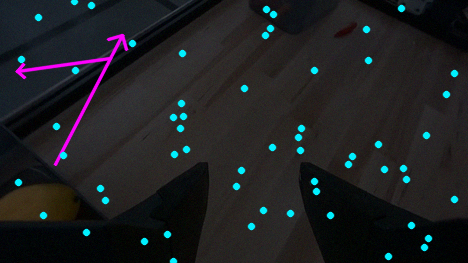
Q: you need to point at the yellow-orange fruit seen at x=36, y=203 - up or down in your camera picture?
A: down
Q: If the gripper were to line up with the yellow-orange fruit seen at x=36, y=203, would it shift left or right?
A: left
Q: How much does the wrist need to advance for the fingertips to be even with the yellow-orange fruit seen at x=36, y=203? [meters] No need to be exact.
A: 0.08 m
